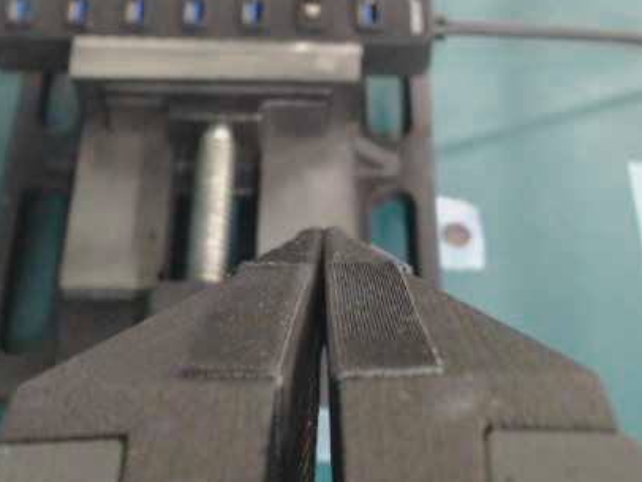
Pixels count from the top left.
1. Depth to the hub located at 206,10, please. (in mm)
355 millimetres.
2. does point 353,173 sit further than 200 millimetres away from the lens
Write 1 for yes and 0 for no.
1
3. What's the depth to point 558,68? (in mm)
414 millimetres.
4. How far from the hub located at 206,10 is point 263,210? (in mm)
75 millimetres.
